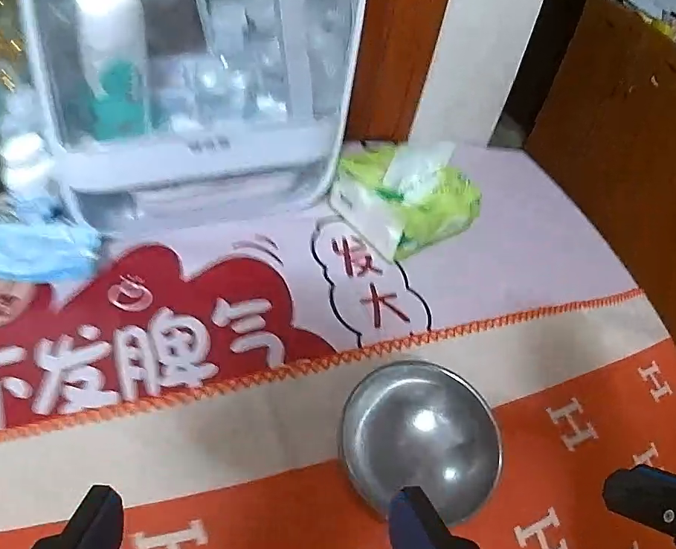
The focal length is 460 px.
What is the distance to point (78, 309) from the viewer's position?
13.15 inches

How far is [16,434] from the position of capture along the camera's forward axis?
25.1 centimetres

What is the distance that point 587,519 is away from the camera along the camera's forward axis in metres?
0.304

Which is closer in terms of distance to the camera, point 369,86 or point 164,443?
point 164,443

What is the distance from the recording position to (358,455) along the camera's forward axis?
25.2 cm

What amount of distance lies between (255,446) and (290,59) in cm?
29.5

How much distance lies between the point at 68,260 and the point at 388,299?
0.913ft

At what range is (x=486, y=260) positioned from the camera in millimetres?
478

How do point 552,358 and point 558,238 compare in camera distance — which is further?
point 558,238

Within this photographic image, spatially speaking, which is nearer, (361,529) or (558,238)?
(361,529)

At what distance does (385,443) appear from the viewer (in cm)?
27.2

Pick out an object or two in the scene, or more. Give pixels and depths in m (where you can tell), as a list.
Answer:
- green tissue pack [410,200]: 0.419 m
- small steel bowl [422,442]: 0.283 m
- white clear-fronted storage box [195,74]

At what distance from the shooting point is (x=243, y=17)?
322mm

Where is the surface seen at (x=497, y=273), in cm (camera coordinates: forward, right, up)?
(46.9, 16.9, 0.7)

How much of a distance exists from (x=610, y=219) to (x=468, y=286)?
5.463 ft

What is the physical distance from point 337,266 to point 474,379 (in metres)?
0.158

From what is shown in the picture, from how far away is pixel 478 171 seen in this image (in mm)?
610

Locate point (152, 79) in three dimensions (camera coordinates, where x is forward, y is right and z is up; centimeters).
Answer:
(33.5, -14.2, 16.9)
